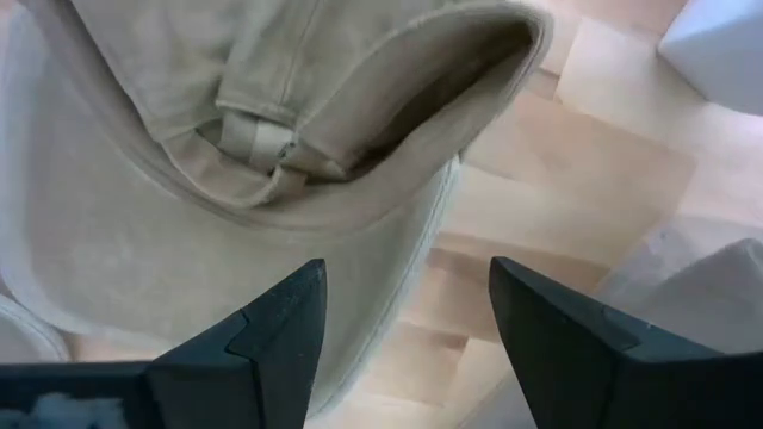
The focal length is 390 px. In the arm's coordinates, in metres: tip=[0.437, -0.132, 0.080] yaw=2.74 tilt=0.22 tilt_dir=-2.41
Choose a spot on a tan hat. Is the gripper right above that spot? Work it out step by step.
Tan hat: at (240, 132)
Spot straight below the gripper: (403, 254)
Gap right in the picture ≈ -0.067 m
Gap up in the picture ≈ 0.043 m
Picture right, in the arm's axes = (cos(yaw), sin(yaw)) = (cos(2.74), sin(2.74)) = (-0.920, 0.391)
Picture up, in the arm's axes = (-sin(yaw), cos(yaw)) = (-0.391, -0.920)
Move = gap right × picture right + gap up × picture up = -0.067 × (-0.920, 0.391) + 0.043 × (-0.391, -0.920) = (0.045, -0.066) m
Target = tip + move = (0.437, -0.132) + (0.045, -0.066) = (0.482, -0.198) m
Length of the move = √(0.045² + (-0.066)²) = 0.080 m
Lined up (within 0.02 m)? 0.080 ≥ 0.02, so no
